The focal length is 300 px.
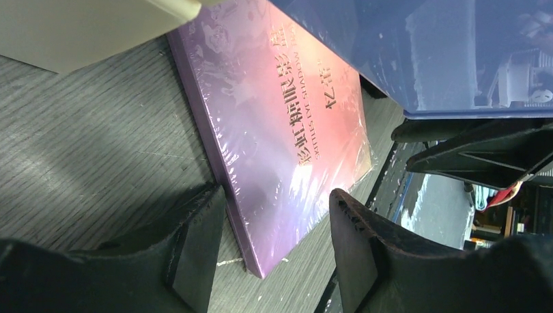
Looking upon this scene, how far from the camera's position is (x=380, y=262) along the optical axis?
7.2 cm

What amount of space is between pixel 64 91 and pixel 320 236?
0.187 m

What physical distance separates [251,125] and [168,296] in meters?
0.096

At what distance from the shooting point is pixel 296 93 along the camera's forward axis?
17.7cm

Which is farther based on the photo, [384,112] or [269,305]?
[384,112]

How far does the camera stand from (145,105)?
12.2cm

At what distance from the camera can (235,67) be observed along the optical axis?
14.5 centimetres

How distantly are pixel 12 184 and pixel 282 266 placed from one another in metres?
0.150

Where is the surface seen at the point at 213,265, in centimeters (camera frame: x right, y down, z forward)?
(-2.7, 4.7, 12.6)

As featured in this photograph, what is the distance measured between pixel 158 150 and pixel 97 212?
3.3 centimetres

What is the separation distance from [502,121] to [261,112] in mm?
161

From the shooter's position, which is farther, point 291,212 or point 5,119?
point 291,212

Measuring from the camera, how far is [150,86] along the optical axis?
12.3 cm

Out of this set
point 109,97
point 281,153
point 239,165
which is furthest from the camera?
point 281,153

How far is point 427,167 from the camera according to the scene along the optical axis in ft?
0.714

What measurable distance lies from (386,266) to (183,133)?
102 millimetres

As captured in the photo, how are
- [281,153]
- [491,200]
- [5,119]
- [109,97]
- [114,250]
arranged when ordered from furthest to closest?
[491,200], [281,153], [109,97], [5,119], [114,250]

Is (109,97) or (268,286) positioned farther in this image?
(268,286)

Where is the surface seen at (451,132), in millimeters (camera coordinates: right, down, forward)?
(142, -19, 237)

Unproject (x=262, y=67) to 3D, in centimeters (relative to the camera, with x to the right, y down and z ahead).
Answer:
(-0.7, -4.7, 15.8)

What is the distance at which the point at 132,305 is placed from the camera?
61 mm

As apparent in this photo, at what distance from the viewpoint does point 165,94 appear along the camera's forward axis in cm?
12.8

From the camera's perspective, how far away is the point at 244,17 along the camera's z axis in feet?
0.482
